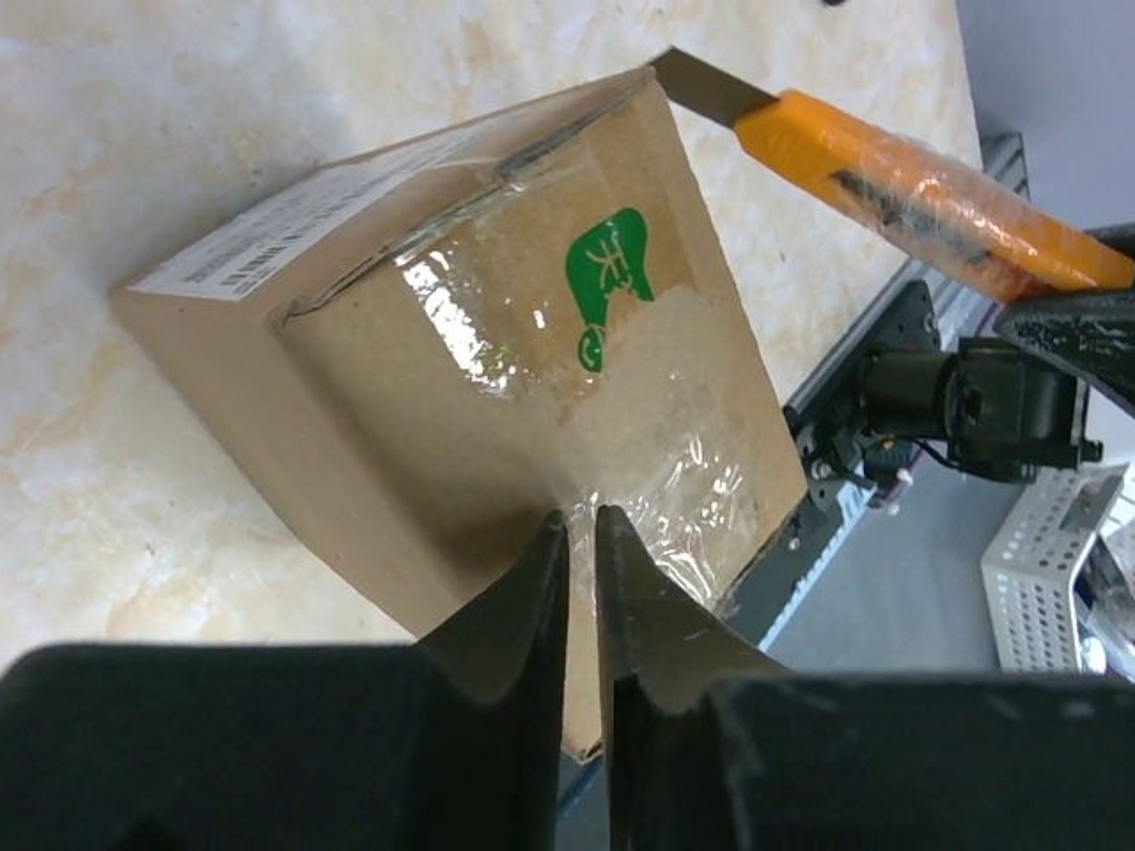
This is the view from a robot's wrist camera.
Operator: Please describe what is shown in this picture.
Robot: A taped cardboard box with a green logo rests on a pale tabletop, with dark gripper fingers in front of it and an orange utility knife held by another dark gripper near one of its corners.
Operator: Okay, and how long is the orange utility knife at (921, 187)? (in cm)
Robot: 12 centimeters
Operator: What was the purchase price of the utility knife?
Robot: The photo cannot show that.
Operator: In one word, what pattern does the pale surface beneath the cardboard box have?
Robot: Marbled
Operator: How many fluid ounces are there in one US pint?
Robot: There are 16 US fluid ounces in one US pint.
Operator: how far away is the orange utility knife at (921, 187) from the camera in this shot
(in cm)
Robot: 19 centimeters
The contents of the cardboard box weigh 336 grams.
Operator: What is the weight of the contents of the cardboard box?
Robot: 336 grams
